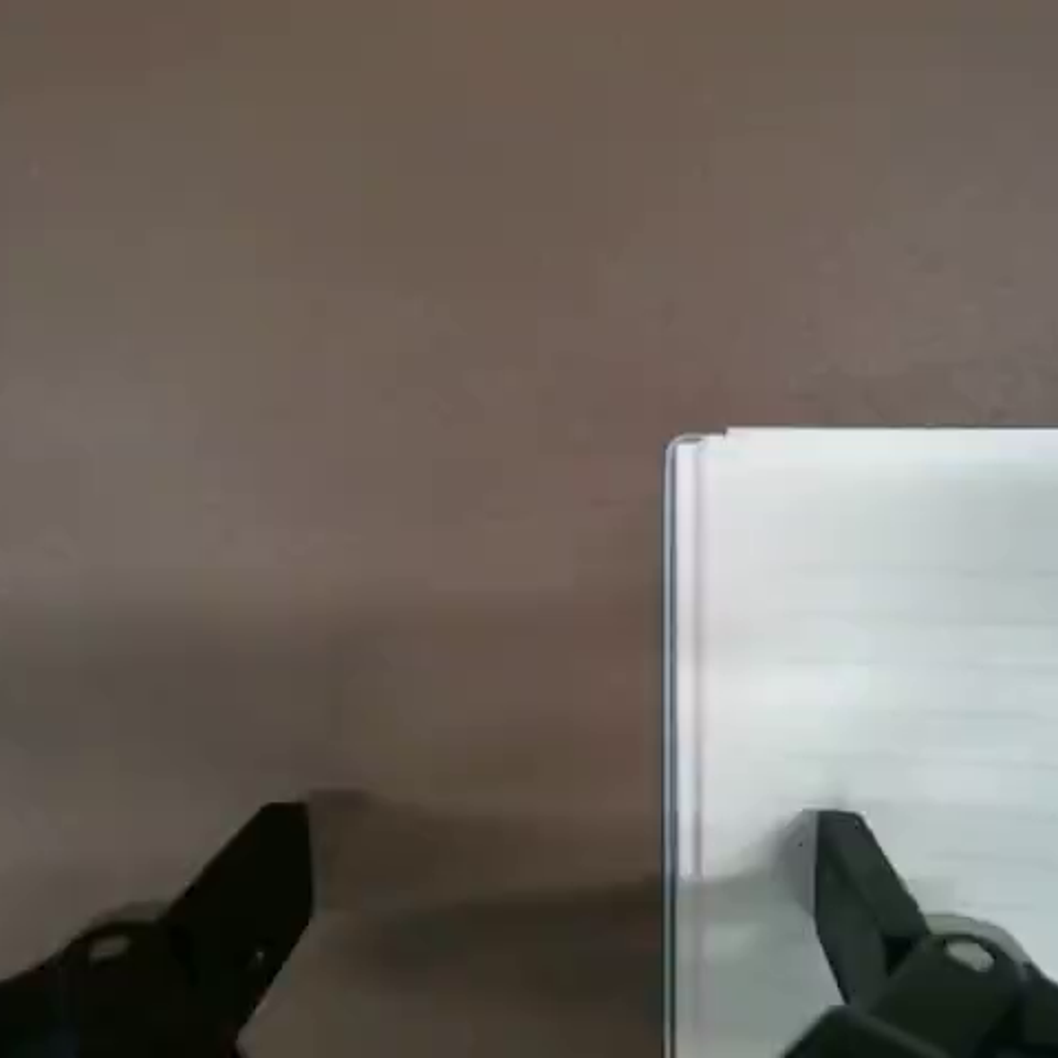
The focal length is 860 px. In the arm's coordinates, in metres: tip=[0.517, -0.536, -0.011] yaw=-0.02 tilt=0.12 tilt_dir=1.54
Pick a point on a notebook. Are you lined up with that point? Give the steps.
Notebook: pixel (1021, 649)
Where the gripper would land: (566, 818)
Error right in the picture ~ 0.078 m
Error up in the picture ~ 0.032 m
Picture right, in the arm's axes = (cos(yaw), sin(yaw)) = (cos(-0.02), sin(-0.02)) = (1.000, -0.020)
Picture up, in the arm's axes = (-sin(yaw), cos(yaw)) = (0.020, 1.000)
Move = error right * picture right + error up * picture up = 0.078 * (1.000, -0.020) + 0.032 * (0.020, 1.000) = (0.079, 0.030) m
Target = tip + move = (0.517, -0.536) + (0.079, 0.030) = (0.596, -0.506) m
Distance to move = sqrt(0.079**2 + 0.030**2) = 0.085 m
Lined up (within 0.02 m)? 0.085 >= 0.02, so no
